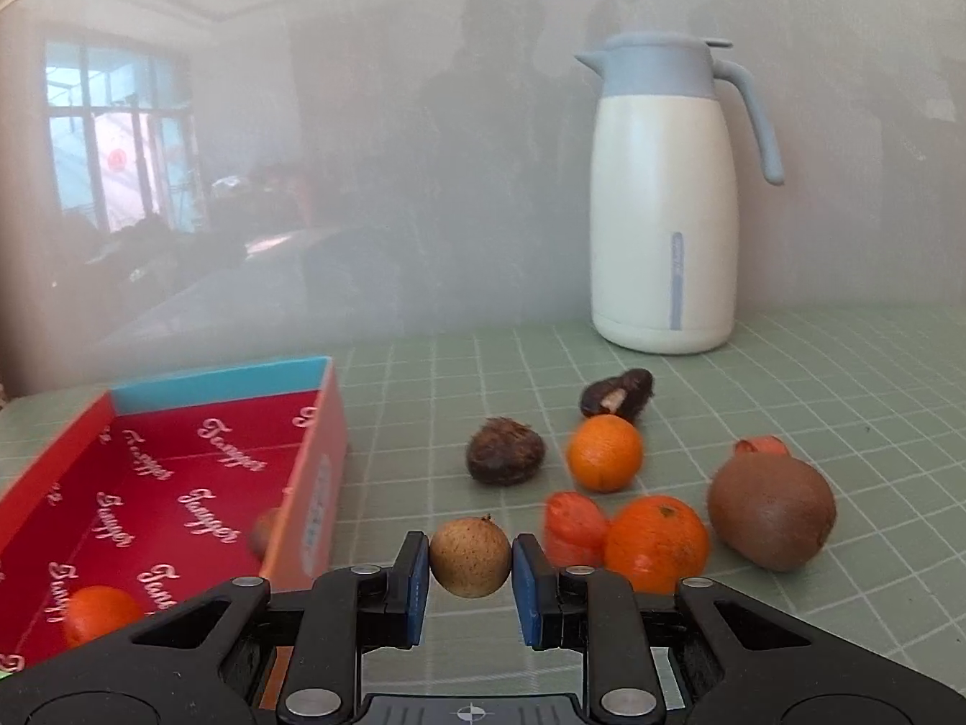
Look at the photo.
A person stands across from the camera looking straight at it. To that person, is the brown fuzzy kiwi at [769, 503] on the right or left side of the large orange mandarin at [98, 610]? left
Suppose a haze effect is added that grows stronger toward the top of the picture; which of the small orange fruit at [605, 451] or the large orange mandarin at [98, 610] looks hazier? the small orange fruit
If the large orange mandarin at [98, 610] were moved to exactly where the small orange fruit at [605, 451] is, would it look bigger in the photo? no
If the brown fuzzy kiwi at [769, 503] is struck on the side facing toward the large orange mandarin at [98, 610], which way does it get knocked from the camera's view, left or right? right
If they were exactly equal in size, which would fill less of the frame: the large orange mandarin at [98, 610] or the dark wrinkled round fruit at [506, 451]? the dark wrinkled round fruit
